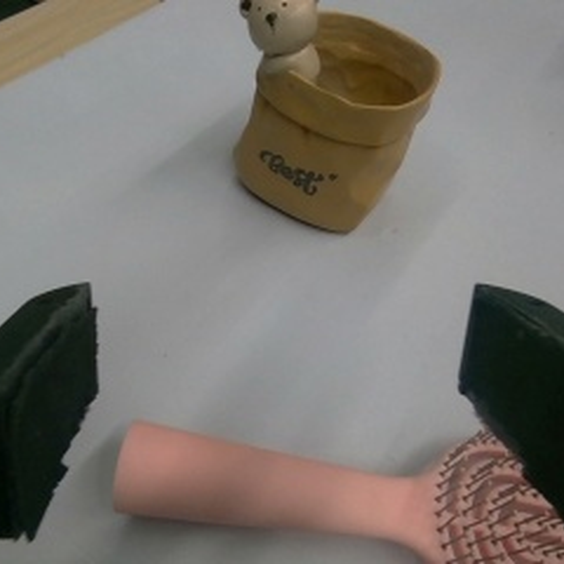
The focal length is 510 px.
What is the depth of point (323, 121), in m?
0.212
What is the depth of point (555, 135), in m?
0.329
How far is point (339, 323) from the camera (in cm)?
23.5
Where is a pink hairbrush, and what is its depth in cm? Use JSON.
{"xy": [464, 511], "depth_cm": 17.0}
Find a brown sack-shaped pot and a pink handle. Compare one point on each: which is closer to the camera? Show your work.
Brown sack-shaped pot: at (327, 135), depth ≈ 21.6 cm
Pink handle: at (198, 478), depth ≈ 16.7 cm
Compare the depths: 16.7 < 21.6
Closer: pink handle
